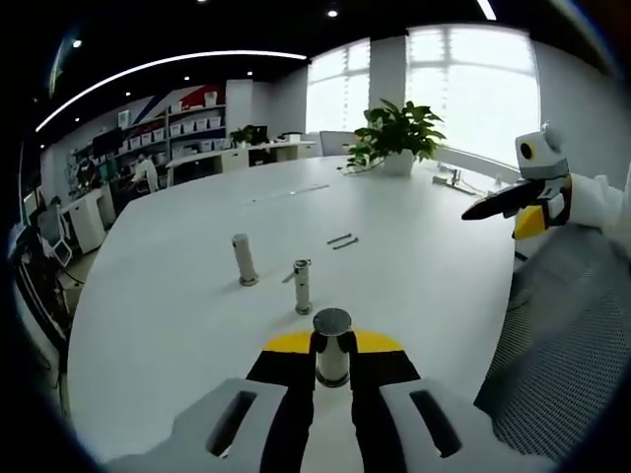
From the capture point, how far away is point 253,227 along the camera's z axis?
0.397m

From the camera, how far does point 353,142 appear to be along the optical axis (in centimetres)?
178.6

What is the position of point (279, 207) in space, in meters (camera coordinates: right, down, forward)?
(-0.119, -0.080, 0.489)

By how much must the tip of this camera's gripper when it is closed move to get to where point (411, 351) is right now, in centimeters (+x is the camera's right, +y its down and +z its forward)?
(7.7, 5.0, 5.7)

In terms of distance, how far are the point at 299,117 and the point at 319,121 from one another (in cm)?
69.8

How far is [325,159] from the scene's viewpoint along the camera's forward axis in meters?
1.251

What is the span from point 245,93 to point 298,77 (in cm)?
145.5

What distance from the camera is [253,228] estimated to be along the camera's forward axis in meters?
0.391

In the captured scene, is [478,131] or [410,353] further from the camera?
[478,131]

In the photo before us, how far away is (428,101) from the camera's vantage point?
1.932 metres

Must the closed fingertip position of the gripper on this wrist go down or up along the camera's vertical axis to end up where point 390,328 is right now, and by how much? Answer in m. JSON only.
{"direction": "down", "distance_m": 0.034}

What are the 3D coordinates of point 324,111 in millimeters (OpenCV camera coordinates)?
(-77, -2413, 3369)

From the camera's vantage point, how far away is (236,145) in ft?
9.335

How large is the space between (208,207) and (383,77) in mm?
2990

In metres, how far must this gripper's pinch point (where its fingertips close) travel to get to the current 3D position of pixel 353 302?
0.122

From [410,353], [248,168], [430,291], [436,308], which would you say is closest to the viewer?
[410,353]

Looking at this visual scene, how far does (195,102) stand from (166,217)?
5.150 meters

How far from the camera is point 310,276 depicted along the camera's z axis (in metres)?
0.273

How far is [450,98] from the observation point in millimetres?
1713

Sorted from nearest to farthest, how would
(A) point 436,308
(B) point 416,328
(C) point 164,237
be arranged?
(B) point 416,328
(A) point 436,308
(C) point 164,237

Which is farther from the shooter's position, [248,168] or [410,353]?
[248,168]

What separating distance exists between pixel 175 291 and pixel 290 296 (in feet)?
0.554

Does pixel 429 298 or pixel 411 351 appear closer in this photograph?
pixel 411 351

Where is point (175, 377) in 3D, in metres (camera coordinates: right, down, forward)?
(-0.146, 0.130, 0.124)

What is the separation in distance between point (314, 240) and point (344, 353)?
0.850ft

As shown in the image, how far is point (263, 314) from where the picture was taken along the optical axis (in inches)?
8.34

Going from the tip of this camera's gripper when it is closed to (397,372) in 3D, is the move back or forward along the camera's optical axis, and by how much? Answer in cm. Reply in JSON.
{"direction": "back", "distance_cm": 5.1}
